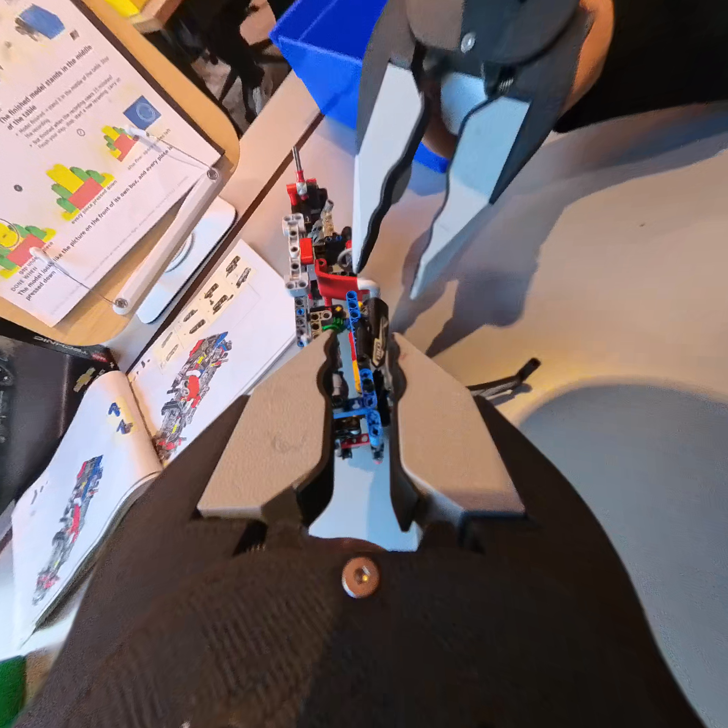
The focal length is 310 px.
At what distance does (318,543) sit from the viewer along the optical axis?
241 millimetres

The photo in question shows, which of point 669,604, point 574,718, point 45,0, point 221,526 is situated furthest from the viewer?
point 45,0

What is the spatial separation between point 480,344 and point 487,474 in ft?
0.621

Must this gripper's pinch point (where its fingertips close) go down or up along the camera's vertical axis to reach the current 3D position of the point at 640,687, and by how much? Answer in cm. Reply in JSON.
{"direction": "down", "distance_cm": 5.8}

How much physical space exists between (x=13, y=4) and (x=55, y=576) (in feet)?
1.923

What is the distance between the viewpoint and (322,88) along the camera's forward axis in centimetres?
38.1

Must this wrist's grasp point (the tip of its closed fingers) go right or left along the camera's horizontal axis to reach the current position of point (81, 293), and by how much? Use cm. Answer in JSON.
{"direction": "left", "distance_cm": 32.4}

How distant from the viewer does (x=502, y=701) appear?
0.038 m

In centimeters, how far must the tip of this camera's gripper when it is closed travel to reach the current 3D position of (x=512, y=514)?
10.5

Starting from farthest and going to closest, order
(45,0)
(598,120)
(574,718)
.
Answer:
1. (45,0)
2. (598,120)
3. (574,718)

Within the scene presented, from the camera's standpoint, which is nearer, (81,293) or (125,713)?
(125,713)

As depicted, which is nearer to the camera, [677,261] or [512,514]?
[512,514]

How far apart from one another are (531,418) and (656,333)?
9.4 cm

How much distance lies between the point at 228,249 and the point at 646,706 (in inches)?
20.07

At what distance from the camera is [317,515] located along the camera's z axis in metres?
0.077

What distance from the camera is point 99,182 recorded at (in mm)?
343

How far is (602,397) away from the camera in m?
0.199

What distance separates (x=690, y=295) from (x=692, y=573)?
16.2 centimetres

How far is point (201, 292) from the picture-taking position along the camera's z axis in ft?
1.403

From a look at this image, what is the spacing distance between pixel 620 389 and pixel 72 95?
0.572 metres

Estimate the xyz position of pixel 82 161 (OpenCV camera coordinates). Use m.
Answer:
(-0.308, -0.221, 0.334)

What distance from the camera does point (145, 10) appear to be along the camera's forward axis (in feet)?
3.950

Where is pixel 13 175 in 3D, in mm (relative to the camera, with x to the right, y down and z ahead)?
(-360, -193, 313)

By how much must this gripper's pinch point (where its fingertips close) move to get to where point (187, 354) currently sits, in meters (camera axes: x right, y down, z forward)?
(-0.226, 0.003, 0.239)

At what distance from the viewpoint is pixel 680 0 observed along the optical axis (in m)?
0.170

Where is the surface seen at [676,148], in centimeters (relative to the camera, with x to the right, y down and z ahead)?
(23.3, -16.1, 22.8)

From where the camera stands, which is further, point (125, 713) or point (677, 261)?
point (677, 261)
